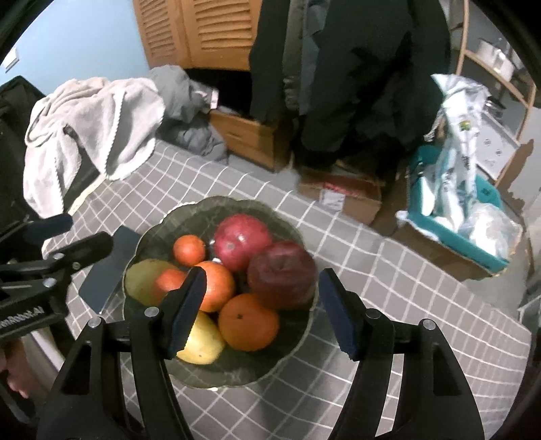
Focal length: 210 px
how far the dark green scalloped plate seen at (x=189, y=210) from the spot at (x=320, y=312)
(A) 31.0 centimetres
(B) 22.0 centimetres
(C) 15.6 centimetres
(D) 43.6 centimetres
(B) 22.0 centimetres
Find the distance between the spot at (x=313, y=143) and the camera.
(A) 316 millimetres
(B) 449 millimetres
(B) 449 millimetres
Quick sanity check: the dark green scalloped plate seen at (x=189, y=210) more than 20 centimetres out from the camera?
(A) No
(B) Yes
(B) Yes
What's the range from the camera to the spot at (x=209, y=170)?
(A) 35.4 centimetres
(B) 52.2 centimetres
(A) 35.4 centimetres
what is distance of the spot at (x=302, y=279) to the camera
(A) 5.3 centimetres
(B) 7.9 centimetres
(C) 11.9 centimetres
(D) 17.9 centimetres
(D) 17.9 centimetres
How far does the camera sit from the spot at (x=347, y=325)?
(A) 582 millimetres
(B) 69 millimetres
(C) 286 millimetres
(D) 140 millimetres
(B) 69 millimetres
